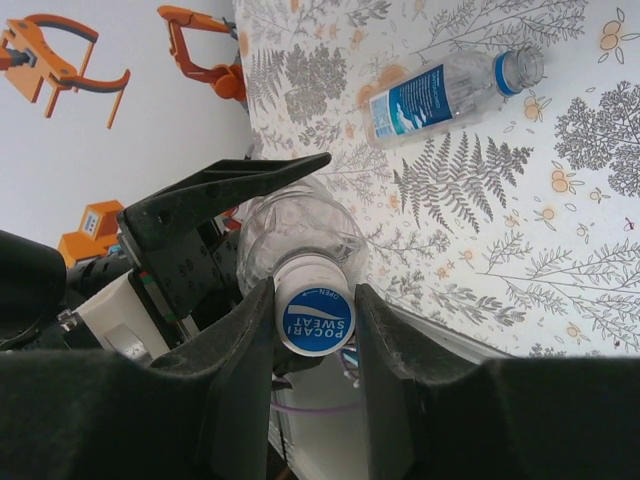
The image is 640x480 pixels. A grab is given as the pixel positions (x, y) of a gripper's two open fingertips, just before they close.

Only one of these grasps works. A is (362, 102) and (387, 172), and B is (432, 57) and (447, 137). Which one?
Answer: B

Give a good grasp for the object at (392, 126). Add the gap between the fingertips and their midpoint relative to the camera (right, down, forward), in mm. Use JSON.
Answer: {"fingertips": [[426, 58], [446, 139]], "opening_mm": 71, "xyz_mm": [98, -119, 335]}

